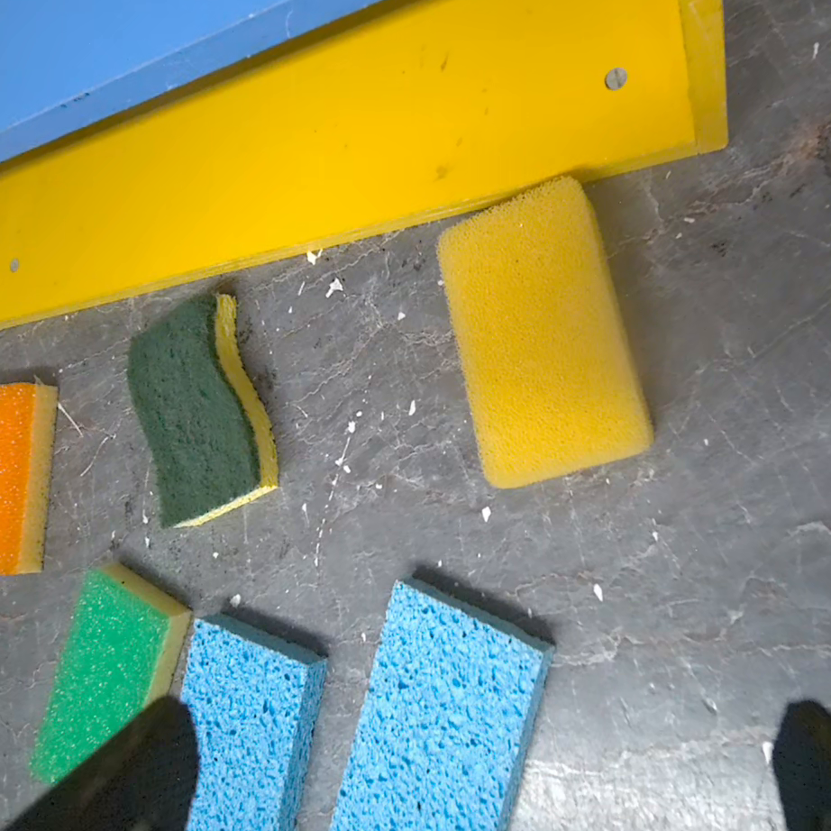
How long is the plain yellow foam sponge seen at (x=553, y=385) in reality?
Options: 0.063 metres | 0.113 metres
0.113 metres
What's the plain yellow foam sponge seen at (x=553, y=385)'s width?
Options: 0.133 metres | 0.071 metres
0.071 metres
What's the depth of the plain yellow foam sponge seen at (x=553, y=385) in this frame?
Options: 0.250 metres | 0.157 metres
0.250 metres
